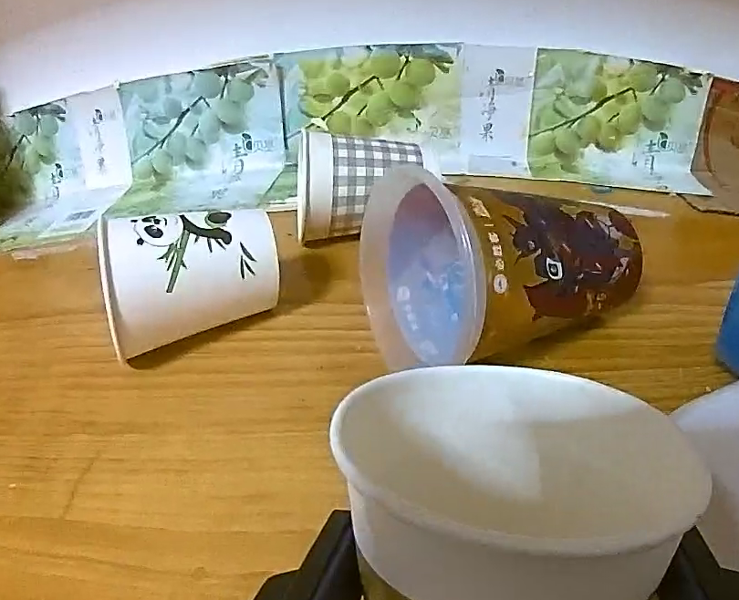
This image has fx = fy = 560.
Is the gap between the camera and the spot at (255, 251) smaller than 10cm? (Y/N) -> N.
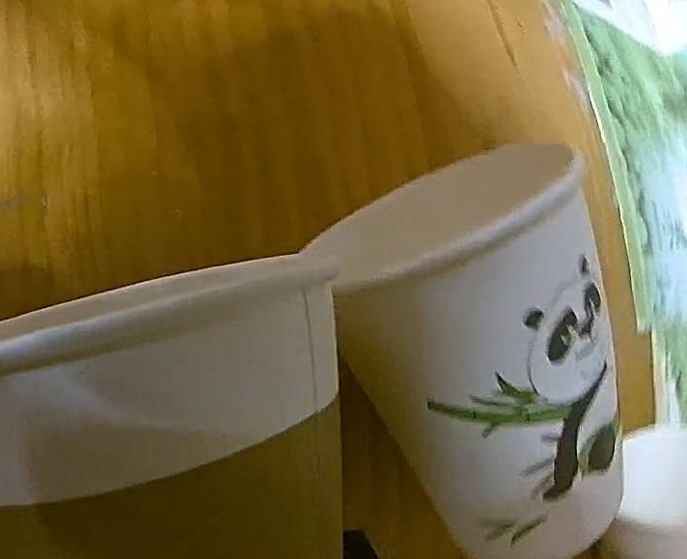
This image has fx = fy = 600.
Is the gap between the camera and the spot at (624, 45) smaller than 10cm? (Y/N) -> N.
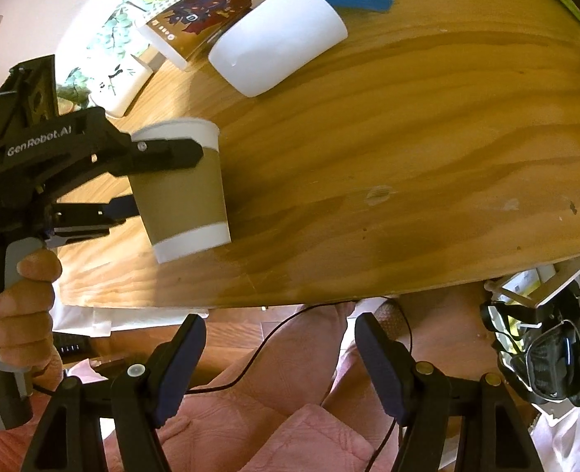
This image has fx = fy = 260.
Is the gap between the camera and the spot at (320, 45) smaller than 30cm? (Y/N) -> Y.
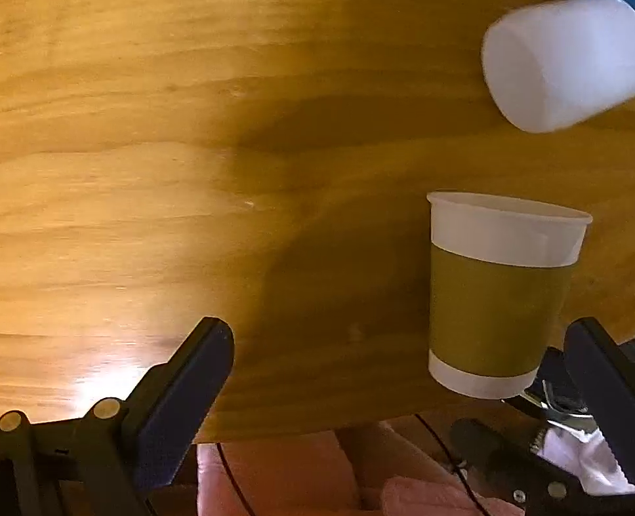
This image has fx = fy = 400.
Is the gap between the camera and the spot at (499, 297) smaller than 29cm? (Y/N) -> Y.
